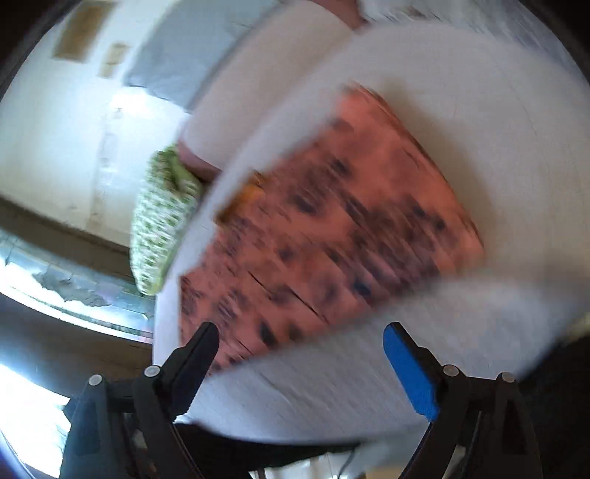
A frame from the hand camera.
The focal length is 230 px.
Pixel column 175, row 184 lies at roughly 61.9 centimetres from the camera.
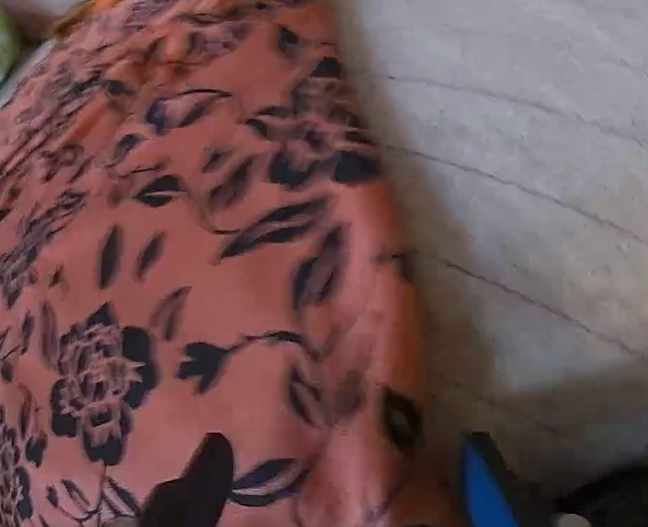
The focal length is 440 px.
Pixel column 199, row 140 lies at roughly 17.3 centimetres from the camera.
